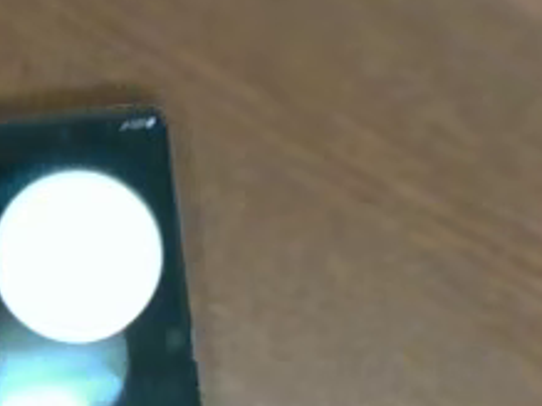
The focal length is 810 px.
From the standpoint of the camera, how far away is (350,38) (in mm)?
306

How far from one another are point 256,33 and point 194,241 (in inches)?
3.10

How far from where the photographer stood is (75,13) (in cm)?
27.1

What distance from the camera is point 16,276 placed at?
25.6 centimetres

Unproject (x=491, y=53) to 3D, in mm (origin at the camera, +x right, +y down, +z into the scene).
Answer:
(85, -59, 326)

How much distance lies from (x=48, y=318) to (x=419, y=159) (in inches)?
5.91

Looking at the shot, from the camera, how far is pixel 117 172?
267 mm

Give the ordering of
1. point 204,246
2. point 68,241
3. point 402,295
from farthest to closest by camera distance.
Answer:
point 402,295 → point 204,246 → point 68,241

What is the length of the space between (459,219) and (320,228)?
5.7 centimetres

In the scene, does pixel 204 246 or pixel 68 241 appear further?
pixel 204 246

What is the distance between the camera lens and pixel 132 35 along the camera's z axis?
10.92 inches

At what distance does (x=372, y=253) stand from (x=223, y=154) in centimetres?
6.8

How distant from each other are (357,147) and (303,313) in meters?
0.065

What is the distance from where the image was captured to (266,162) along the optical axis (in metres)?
0.293

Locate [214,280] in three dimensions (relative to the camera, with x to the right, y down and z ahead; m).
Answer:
(-0.021, 0.027, 0.286)

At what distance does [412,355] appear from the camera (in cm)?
31.1

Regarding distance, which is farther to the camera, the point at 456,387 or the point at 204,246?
the point at 456,387

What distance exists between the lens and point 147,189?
0.888 feet

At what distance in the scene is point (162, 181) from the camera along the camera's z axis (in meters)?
0.273

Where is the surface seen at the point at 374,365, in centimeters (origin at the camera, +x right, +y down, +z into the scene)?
(3.7, 6.0, 30.6)

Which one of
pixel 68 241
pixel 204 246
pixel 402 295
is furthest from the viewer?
pixel 402 295

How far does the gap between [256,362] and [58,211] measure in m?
0.089
